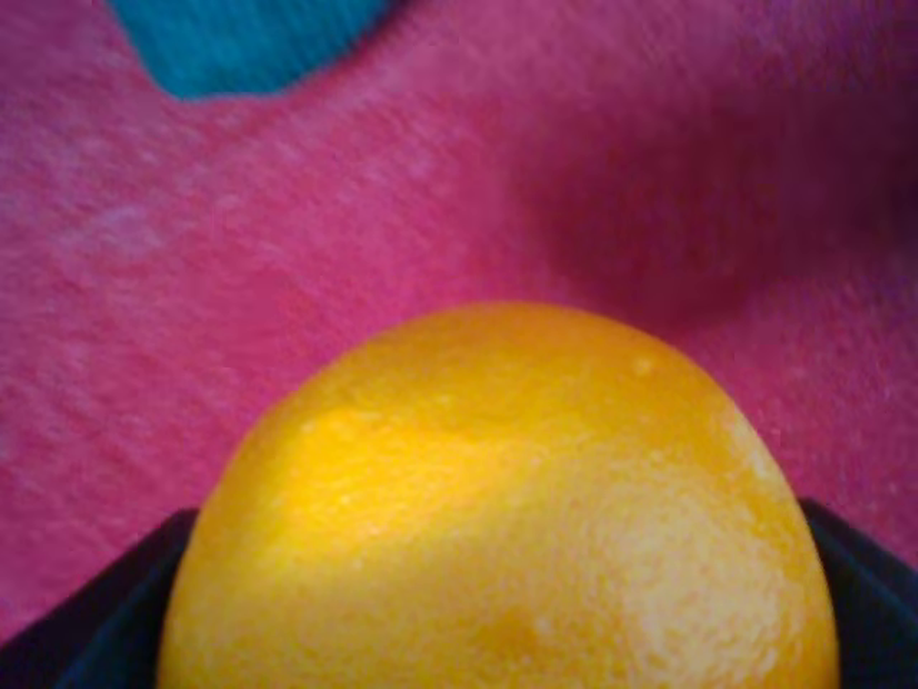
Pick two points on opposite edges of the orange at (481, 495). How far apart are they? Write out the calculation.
Physical span ≈ 6.3 cm
Endpoints: (211, 495), (793, 495)
Span in pixels = 793 - 211 = 582 px
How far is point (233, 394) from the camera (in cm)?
23.4
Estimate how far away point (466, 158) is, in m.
0.211
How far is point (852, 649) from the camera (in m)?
0.100
